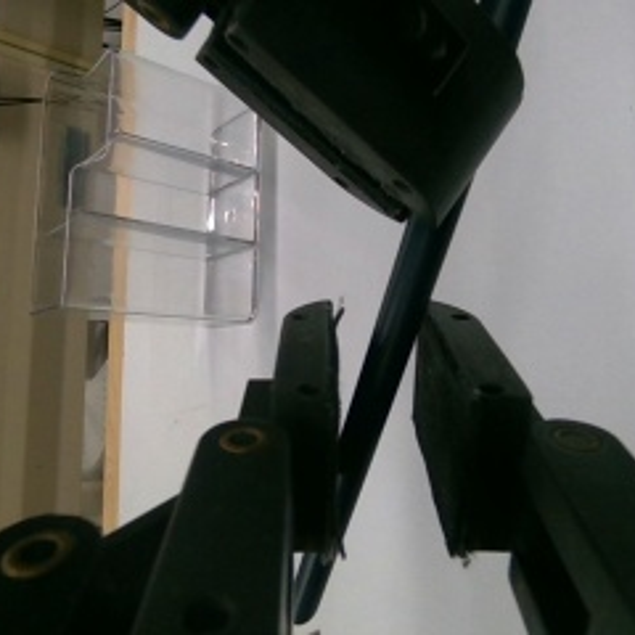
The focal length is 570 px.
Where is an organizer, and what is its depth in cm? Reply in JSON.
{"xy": [149, 165], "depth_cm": 27.7}
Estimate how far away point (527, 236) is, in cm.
18.6
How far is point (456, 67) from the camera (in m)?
0.072
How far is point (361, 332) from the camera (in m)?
0.246
